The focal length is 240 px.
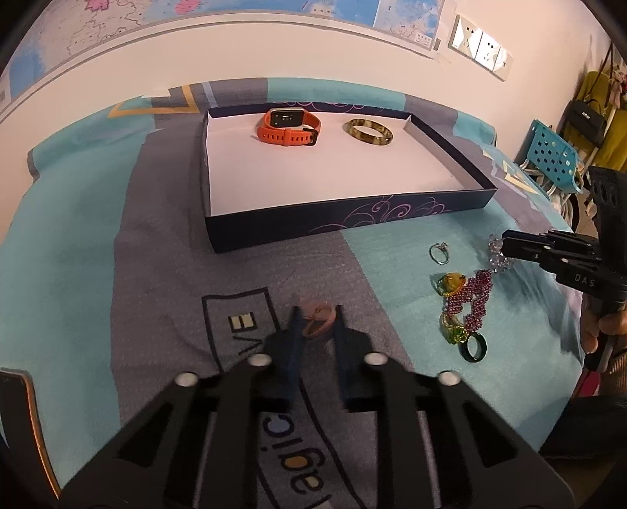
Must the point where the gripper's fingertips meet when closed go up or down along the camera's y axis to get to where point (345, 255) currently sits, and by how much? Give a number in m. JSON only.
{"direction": "up", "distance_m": 0.033}

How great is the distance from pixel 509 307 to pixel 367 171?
0.620 feet

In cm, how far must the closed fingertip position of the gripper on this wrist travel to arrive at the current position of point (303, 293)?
1.6

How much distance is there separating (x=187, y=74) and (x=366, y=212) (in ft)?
1.038

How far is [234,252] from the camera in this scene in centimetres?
14.8

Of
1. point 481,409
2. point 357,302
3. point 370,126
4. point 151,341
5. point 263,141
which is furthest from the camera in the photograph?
point 370,126

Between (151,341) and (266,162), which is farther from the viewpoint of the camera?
(266,162)

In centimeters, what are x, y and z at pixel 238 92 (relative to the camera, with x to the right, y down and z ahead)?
(-10.9, -22.4, 27.0)

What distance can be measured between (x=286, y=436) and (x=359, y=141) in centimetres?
29.1

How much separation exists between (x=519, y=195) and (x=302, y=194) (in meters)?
0.386

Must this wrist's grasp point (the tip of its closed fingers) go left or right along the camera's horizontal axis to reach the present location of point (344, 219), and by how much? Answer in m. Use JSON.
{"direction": "right", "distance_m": 0.020}

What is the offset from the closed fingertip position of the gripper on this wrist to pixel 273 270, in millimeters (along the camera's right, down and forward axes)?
(-25, -24, 15)

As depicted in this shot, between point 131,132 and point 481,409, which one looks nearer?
point 481,409

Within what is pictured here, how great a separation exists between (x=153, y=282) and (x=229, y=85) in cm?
28.6

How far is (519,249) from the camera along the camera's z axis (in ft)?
0.533

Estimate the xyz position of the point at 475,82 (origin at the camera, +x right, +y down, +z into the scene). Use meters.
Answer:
(0.378, -0.400, 0.364)

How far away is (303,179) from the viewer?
202 millimetres

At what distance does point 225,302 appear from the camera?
0.127 metres

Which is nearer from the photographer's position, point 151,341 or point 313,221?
point 151,341

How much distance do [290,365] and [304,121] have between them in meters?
0.272

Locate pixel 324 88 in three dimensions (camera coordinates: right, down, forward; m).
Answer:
(0.013, -0.254, 0.310)

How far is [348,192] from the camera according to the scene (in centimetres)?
20.2

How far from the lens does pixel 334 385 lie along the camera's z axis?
0.360 feet

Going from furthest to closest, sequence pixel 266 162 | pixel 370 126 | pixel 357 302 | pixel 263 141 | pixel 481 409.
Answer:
pixel 370 126 → pixel 263 141 → pixel 266 162 → pixel 357 302 → pixel 481 409

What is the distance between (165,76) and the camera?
219 millimetres

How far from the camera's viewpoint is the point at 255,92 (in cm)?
28.0

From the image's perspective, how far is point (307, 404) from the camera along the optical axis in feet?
0.332
